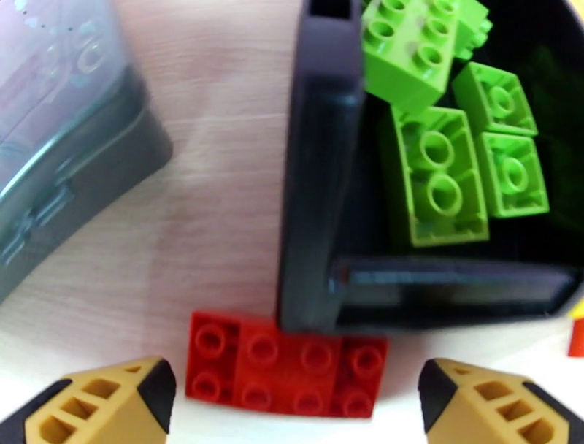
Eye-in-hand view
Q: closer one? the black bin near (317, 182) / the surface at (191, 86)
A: The black bin near (317, 182), I think.
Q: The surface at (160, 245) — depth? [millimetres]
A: It's roughly 108 millimetres from the lens.
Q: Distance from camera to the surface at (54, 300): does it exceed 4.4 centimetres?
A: yes
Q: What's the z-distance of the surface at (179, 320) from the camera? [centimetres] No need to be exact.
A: It's 11 centimetres away.
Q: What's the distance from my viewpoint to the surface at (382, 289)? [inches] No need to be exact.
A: Its depth is about 3 inches.
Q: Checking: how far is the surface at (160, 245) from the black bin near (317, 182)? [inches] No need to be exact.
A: Looks like 3 inches.
